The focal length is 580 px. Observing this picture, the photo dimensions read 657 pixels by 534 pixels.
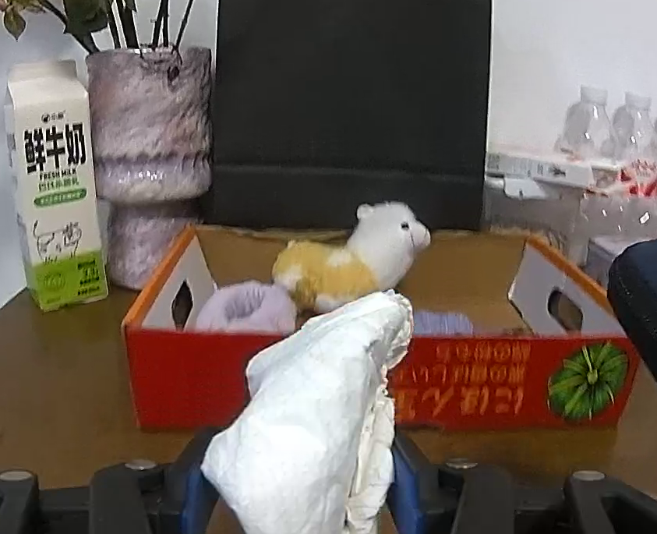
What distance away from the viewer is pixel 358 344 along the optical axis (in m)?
0.134

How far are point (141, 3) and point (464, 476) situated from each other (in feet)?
2.094

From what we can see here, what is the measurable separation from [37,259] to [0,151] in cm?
23.7

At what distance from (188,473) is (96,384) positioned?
1.054 feet

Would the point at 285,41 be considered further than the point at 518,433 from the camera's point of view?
Yes

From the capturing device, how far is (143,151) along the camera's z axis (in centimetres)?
51.1

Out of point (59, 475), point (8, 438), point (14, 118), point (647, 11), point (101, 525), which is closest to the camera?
point (101, 525)

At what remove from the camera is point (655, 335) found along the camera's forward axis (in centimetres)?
14.8

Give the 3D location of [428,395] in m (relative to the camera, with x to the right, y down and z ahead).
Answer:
(0.060, 0.077, 0.341)

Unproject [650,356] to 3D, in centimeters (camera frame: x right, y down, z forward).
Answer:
(9.5, 2.5, 15.1)

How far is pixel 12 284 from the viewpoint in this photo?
68.9 centimetres

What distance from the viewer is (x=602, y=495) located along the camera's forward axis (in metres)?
0.088

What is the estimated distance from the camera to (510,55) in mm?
612

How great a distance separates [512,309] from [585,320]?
0.437ft

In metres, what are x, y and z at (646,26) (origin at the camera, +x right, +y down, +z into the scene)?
(0.391, -0.299, 0.595)

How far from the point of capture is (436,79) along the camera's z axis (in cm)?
50.7

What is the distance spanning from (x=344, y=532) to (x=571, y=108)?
0.635 meters

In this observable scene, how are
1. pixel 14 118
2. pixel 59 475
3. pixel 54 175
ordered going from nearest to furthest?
pixel 59 475, pixel 14 118, pixel 54 175

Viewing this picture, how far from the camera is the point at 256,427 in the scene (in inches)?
4.60

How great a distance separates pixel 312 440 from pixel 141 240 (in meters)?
0.479

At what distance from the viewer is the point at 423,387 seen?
33.9 centimetres

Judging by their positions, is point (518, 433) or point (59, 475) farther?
point (518, 433)

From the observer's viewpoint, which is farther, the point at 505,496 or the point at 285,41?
the point at 285,41
